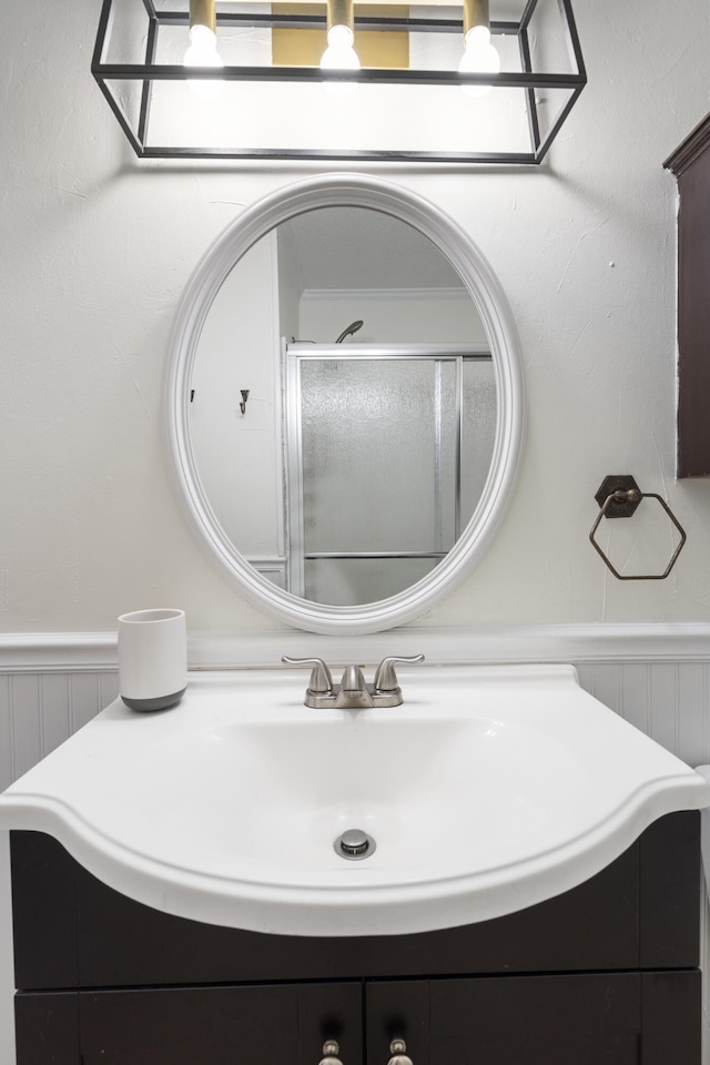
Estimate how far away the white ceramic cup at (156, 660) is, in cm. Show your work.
Edge pixels: (152, 609), (152, 712)
Real size ≈ 15.4 cm
Size in pixels = 712 - 609 = 103 px
Focal length ≈ 560 px
Distance = focal length · real size / size in pixels = 560 · 15.4 / 103 = 83.7 cm
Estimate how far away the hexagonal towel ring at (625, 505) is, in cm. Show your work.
Edge pixels: (630, 474), (630, 582)
Real size ≈ 19.3 cm
Size in pixels = 582 - 474 = 108 px
Distance = focal length · real size / size in pixels = 560 · 19.3 / 108 = 100.1 cm
